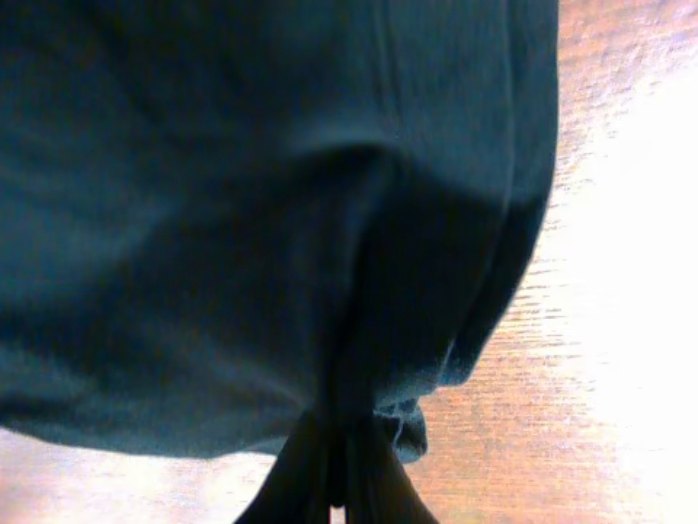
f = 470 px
Q: the spot at (282, 147) further from lens than the spot at (652, 424)
A: no
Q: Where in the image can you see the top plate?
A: I don't see the top plate anywhere in the frame.
Q: Find the cloth. Give the pixel, then the depth in cm.
A: (197, 204), 12.8cm
